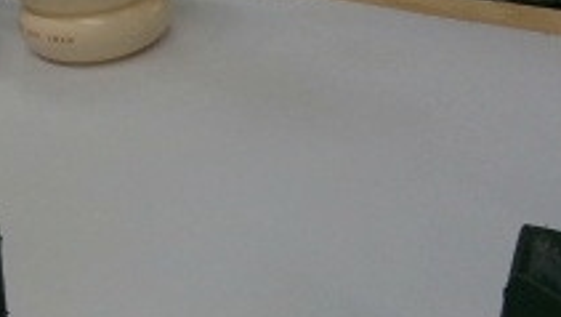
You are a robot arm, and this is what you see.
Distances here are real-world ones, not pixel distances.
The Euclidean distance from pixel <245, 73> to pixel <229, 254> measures 16 cm.
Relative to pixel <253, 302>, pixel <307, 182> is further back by 6 cm.
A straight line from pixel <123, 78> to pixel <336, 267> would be 20 cm long.
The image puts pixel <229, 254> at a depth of 23 cm.
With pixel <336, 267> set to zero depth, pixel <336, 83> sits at 12 cm.
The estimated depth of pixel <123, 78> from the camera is 35 cm.
